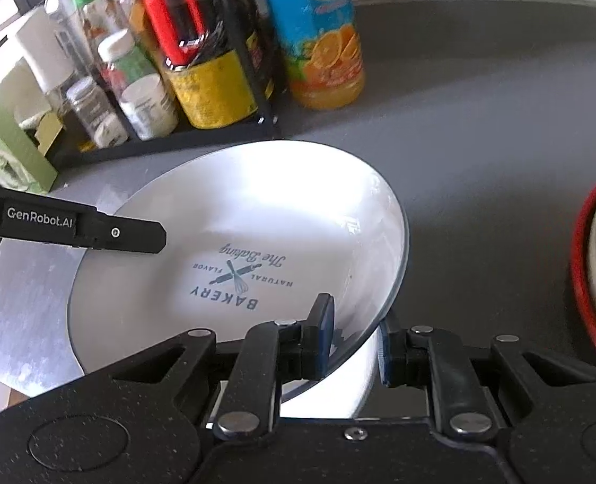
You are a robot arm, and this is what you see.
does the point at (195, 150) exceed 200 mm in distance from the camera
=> Yes
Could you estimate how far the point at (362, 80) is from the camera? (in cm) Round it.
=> 38 cm from the camera.
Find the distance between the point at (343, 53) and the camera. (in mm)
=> Somewhere near 333 mm.
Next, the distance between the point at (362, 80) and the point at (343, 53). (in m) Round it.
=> I get 0.05 m.
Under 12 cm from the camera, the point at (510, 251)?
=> No
